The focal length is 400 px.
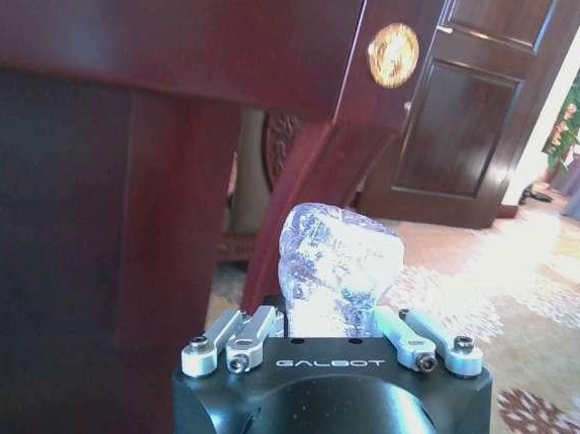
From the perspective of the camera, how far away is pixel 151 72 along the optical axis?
23.7 cm

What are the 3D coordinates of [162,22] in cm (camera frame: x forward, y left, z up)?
(22.7, 7.4, 11.3)

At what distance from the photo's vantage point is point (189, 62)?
242 millimetres

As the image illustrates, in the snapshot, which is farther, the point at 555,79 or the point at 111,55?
the point at 555,79

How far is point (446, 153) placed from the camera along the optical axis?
1966 mm

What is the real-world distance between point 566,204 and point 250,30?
3.882 metres

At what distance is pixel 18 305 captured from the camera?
685 mm

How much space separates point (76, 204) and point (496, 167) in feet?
6.727

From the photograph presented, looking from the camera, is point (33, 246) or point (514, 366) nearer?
point (33, 246)

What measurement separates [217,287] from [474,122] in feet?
4.940

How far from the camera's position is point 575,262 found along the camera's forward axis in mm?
2065

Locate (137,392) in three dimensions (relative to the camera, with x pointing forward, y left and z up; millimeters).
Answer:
(727, 277, -321)

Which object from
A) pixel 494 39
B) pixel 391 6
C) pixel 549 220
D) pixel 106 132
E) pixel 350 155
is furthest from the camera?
pixel 549 220

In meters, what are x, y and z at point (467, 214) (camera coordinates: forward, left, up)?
(2.163, -0.982, 0.015)

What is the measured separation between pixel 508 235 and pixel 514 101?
762 millimetres

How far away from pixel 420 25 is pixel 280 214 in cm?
20.0

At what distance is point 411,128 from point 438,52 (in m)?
0.345

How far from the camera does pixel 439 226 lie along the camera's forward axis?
2.105 meters

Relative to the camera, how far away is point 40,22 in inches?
8.14

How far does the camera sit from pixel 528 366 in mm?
1163

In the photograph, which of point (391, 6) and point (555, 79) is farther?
point (555, 79)

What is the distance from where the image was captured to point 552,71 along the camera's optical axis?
1.895 m

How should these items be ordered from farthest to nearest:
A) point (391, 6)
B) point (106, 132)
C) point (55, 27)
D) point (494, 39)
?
point (494, 39) → point (106, 132) → point (391, 6) → point (55, 27)
